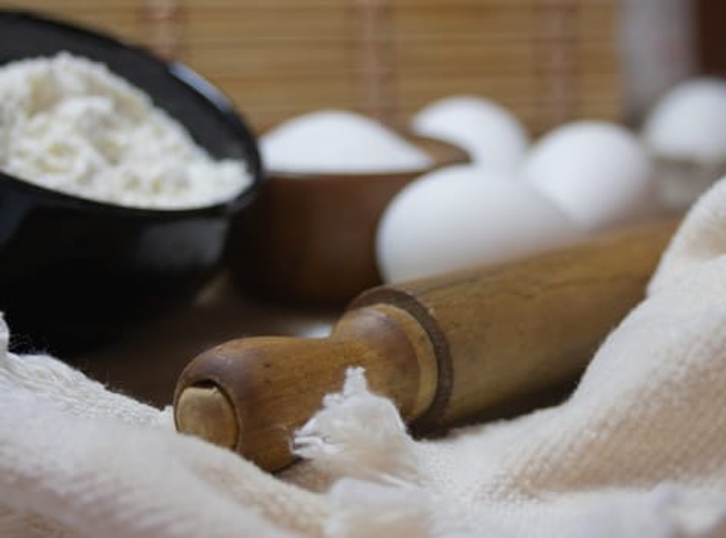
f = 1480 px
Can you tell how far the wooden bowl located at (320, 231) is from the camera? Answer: 51.4 centimeters
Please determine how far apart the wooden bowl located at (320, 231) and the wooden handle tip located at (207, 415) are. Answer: 17.0 centimeters
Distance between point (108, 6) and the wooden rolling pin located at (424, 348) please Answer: 33.2 centimeters
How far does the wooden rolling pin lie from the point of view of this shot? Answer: 39.0 centimeters
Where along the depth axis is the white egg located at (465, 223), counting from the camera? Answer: 48.5 centimeters
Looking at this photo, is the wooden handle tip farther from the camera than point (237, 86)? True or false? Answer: false
